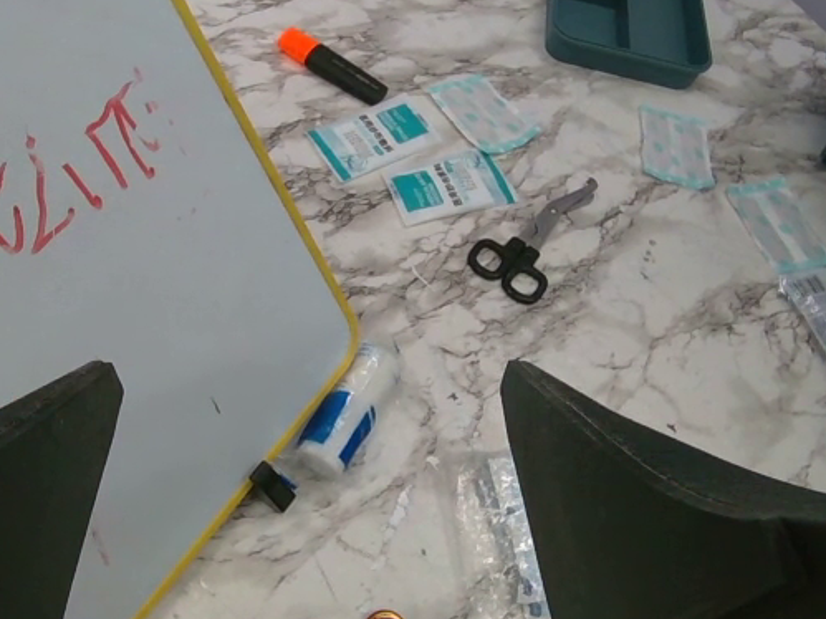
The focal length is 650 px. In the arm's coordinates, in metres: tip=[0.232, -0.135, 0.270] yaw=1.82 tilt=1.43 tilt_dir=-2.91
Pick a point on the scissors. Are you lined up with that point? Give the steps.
Scissors: pixel (517, 257)
Spot straight below the gripper: (277, 565)
Gap right in the picture ≈ 0.170 m
Gap up in the picture ≈ 0.219 m
Picture right, in the arm's axes = (cos(yaw), sin(yaw)) = (cos(1.82), sin(1.82)) = (-0.247, 0.969)
Picture up, in the arm's axes = (-sin(yaw), cos(yaw)) = (-0.969, -0.247)
Move = gap right · picture right + gap up · picture up = 0.170 · (-0.247, 0.969) + 0.219 · (-0.969, -0.247) = (-0.254, 0.111) m
Target = tip + move = (0.232, -0.135) + (-0.254, 0.111) = (-0.022, -0.024) m
Distance to move = √((-0.254)² + 0.111²) = 0.277 m
Lined up (within 0.02 m)? 0.277 ≥ 0.02, so no
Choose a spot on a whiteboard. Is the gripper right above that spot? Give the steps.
Whiteboard: pixel (45, 194)
Spot straight below the gripper: (277, 565)
Gap right in the picture ≈ -0.104 m
Gap up in the picture ≈ 0.111 m
Picture right, in the arm's axes = (cos(yaw), sin(yaw)) = (cos(1.82), sin(1.82)) = (-0.247, 0.969)
Picture up, in the arm's axes = (-sin(yaw), cos(yaw)) = (-0.969, -0.247)
Move = gap right · picture right + gap up · picture up = -0.104 · (-0.247, 0.969) + 0.111 · (-0.969, -0.247) = (-0.082, -0.128) m
Target = tip + move = (0.232, -0.135) + (-0.082, -0.128) = (0.150, -0.263) m
Distance to move = √((-0.082)² + (-0.128)²) = 0.152 m
Lined up (within 0.02 m)? 0.152 ≥ 0.02, so no
